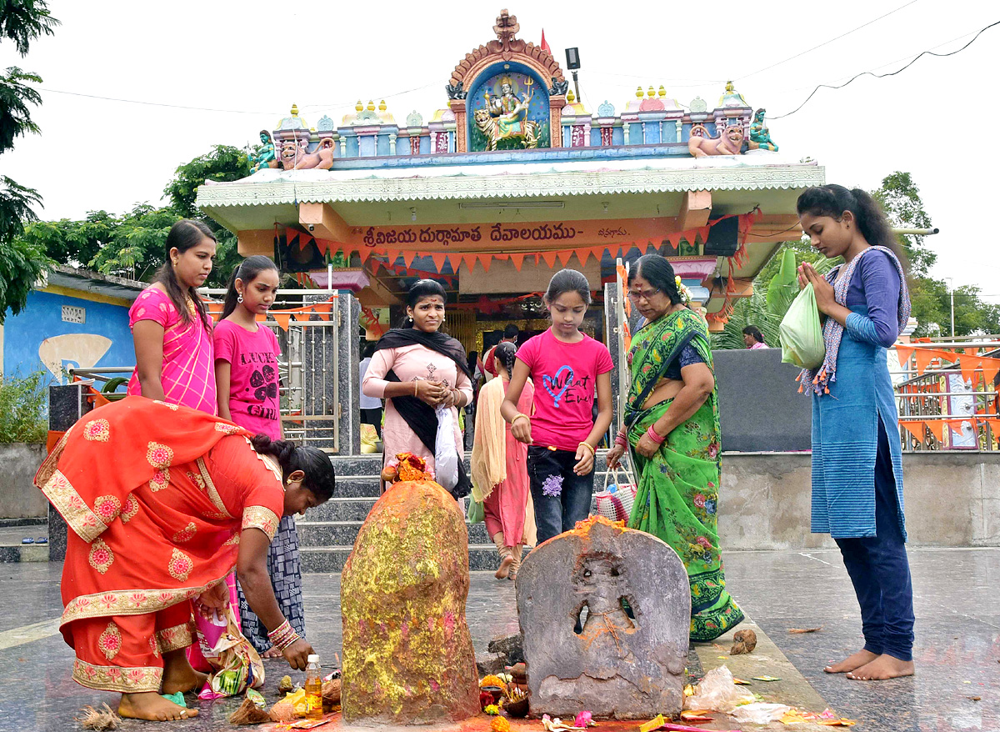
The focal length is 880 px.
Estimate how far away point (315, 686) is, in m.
3.070
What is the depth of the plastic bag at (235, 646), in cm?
340.6
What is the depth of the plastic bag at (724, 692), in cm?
299.0
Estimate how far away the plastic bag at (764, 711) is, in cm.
286.9
